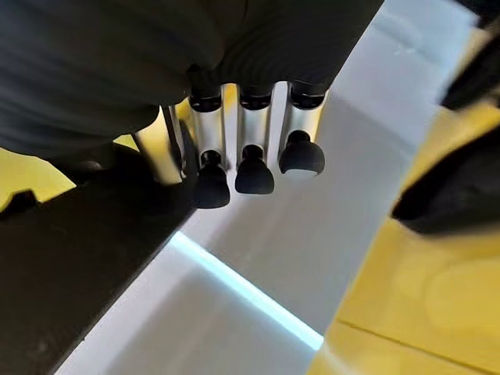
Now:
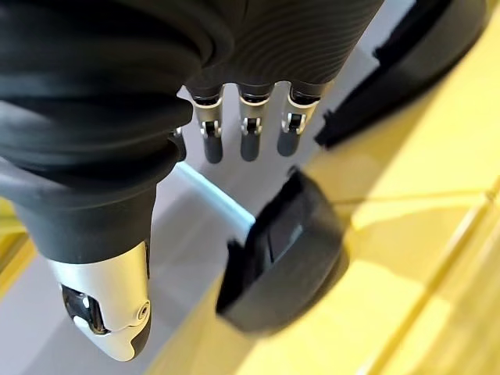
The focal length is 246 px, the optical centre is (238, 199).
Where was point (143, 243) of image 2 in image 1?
on the gripper
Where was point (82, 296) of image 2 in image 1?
moved
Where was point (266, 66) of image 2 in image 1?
on the gripper
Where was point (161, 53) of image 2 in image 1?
on the gripper
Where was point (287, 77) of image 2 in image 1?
on the gripper
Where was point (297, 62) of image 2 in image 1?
on the gripper
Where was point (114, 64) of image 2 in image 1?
on the gripper
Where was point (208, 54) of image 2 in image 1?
on the gripper
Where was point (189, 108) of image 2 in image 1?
on the gripper
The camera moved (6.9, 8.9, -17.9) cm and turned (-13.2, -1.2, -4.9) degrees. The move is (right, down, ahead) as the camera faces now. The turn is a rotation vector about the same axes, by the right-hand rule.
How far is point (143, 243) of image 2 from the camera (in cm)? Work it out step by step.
Same point in image 1: it moves with the camera, so can't triangulate
Depth: about 8.3 cm
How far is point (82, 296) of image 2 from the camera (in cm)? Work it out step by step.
Same point in image 1: it moved, so can't triangulate
Depth: about 8.2 cm
